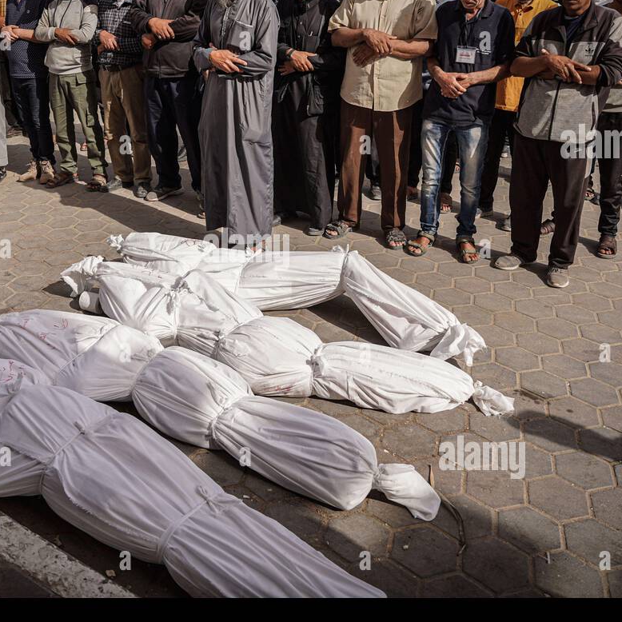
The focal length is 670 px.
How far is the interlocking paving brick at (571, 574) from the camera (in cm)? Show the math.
Opposite edges: (537, 577), (604, 577)
Physical size ≈ 25.0 cm
Apparent size = 604 - 537 = 67 px
Distance = focal length × physical size / apparent size = 670 × 25.0 / 67 = 250.0 cm
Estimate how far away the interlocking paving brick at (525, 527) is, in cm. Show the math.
Opposite edges: (497, 529), (559, 529)
Physical size ≈ 25.5 cm
Apparent size = 559 - 497 = 62 px
Distance = focal length × physical size / apparent size = 670 × 25.5 / 62 = 275.6 cm
